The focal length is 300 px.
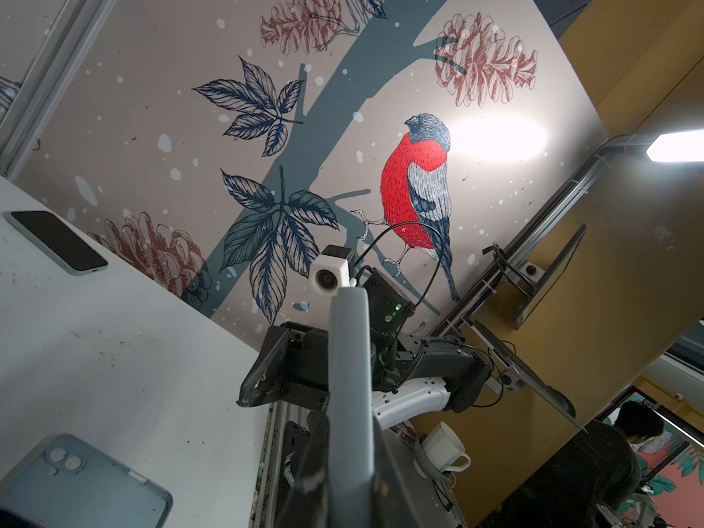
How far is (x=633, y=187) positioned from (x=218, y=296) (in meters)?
1.161

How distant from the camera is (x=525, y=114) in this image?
683 millimetres

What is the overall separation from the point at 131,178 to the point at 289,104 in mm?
375

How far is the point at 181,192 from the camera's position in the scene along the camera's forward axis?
2.126 feet

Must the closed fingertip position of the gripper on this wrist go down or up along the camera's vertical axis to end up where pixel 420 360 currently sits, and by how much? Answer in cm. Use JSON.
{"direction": "down", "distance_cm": 8.0}

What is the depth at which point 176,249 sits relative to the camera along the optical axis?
2.249ft

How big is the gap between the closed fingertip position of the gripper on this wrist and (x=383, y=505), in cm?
3.5

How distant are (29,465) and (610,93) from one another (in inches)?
53.86

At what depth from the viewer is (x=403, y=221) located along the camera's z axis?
0.721 m

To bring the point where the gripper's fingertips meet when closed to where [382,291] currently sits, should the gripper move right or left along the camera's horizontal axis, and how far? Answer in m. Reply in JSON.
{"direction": "right", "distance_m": 0.039}

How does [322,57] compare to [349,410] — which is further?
[322,57]

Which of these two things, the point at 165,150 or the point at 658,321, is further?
the point at 658,321

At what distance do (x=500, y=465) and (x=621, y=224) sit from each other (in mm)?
854

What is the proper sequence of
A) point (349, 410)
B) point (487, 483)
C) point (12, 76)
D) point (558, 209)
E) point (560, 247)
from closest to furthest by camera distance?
point (349, 410)
point (12, 76)
point (558, 209)
point (560, 247)
point (487, 483)

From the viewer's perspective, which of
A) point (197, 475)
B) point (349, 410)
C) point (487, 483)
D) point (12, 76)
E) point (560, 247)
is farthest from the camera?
point (487, 483)

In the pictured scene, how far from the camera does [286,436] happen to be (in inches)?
21.91

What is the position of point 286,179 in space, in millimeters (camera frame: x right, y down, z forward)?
(-148, -178, 660)

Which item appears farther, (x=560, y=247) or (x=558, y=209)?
(x=560, y=247)

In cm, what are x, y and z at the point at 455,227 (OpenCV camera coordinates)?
(25.7, -8.7, 74.8)

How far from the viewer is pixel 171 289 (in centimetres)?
71.6

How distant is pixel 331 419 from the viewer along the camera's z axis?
78 millimetres

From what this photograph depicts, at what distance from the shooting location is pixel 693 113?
2.690 feet

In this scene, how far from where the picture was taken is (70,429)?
34.3 centimetres

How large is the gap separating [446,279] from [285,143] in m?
0.510

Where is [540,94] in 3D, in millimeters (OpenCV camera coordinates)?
(425, -357, 673)

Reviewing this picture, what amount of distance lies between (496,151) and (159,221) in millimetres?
795

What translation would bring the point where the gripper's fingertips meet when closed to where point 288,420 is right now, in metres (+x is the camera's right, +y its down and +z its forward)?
(-0.124, 0.242, 0.501)
